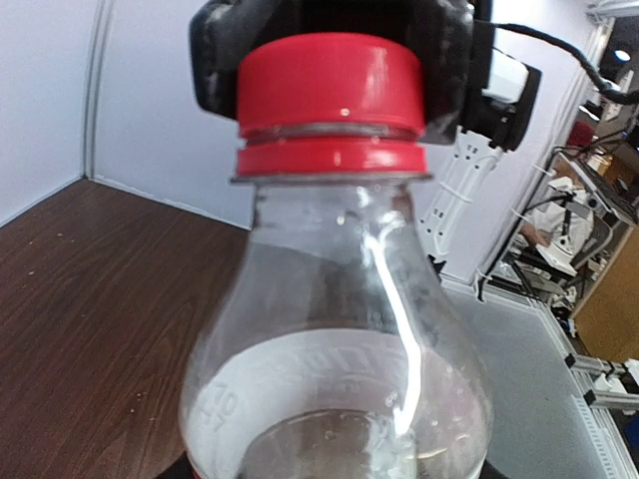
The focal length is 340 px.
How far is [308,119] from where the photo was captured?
0.124 ft

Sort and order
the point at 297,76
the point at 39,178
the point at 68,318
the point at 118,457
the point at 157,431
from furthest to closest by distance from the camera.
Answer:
the point at 39,178 > the point at 68,318 > the point at 157,431 > the point at 118,457 > the point at 297,76

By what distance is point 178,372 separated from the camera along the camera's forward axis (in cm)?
36.1

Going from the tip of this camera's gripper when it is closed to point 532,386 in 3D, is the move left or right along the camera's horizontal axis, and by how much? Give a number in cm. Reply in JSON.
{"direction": "right", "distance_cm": 38.3}

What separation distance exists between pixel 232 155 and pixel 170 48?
0.917 ft

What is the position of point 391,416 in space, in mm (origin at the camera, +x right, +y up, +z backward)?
(9, -24, -44)

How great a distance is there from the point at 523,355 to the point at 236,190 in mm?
710

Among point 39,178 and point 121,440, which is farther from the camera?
point 39,178

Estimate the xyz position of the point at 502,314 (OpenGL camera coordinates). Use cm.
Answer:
(41.3, -15.4, -71.3)

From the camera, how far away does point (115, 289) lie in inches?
16.84

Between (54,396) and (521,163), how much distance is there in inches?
34.50

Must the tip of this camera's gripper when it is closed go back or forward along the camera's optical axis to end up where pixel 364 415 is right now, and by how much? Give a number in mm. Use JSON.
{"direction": "back", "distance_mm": 49}

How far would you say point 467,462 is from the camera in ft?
0.159

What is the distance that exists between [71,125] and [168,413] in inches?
26.74

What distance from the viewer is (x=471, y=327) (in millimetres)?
628

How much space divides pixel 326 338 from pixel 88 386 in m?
0.394

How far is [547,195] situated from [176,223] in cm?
79.3

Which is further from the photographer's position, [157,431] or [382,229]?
[157,431]

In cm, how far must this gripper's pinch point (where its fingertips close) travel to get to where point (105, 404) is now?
33.3

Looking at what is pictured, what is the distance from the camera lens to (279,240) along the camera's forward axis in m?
0.050

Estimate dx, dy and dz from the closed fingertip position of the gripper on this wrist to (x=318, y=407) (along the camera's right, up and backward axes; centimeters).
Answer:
(-0.3, 3.1, 4.9)

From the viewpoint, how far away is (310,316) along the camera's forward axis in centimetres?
4.7

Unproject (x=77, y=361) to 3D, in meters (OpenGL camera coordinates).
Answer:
(-0.300, -0.134, -0.310)

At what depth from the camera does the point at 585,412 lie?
48.2cm

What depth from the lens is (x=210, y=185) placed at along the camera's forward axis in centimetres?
70.9

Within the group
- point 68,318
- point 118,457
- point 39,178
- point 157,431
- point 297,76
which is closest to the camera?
point 297,76

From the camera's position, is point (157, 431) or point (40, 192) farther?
point (40, 192)
